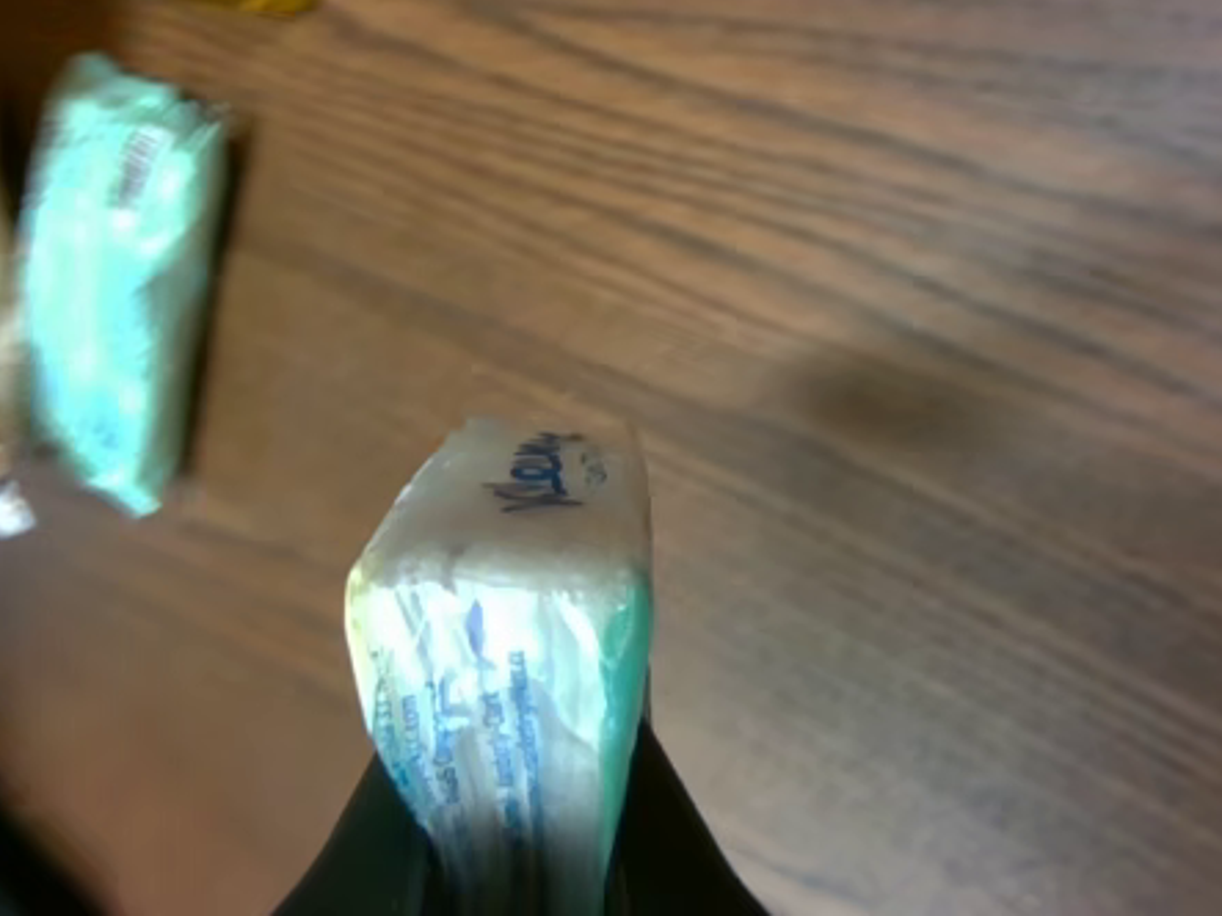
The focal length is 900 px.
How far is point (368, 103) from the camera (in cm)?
24.0
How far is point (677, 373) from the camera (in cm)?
20.1
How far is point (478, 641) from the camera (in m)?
0.066
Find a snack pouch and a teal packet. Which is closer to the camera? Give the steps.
Snack pouch: pixel (500, 572), depth: about 6.6 cm
Teal packet: pixel (128, 158), depth: about 25.7 cm
Compare the depths: 6.6 < 25.7
Answer: snack pouch
